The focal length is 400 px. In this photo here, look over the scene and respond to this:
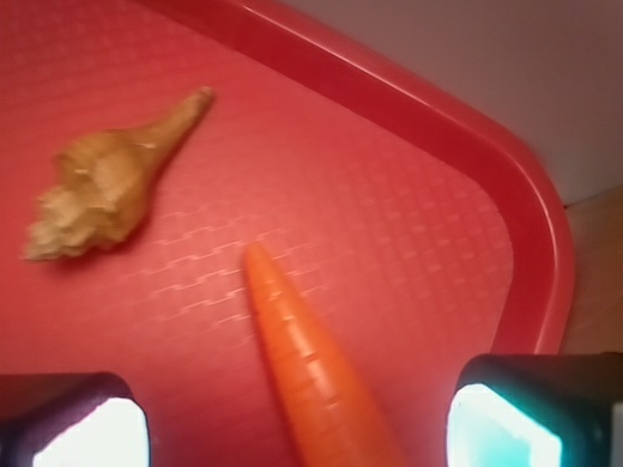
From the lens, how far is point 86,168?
0.106 metres

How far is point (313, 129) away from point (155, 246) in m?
0.074

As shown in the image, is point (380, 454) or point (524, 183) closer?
point (380, 454)

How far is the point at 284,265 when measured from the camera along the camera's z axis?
139 millimetres

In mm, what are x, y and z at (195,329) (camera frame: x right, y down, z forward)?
(-38, 31, 126)

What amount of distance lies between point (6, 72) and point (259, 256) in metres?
0.113

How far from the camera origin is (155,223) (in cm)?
13.0

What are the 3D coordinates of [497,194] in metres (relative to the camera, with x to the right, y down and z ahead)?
(0.077, -0.016, 0.167)

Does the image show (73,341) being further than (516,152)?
No

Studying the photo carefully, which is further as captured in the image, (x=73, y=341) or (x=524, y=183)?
(x=524, y=183)

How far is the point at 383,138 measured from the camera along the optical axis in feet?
0.533

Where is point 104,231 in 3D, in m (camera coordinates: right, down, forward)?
(-0.060, -0.001, 0.111)

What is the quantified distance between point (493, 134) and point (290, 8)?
9.3 cm

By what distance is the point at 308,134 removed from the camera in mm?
154

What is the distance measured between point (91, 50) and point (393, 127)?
11.9 cm

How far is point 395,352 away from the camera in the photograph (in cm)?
14.2

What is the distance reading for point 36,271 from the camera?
0.385 ft

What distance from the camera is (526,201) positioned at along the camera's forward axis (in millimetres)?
162

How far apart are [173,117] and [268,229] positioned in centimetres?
5.0

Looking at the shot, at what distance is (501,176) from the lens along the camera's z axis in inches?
6.45

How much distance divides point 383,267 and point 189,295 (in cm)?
7.1
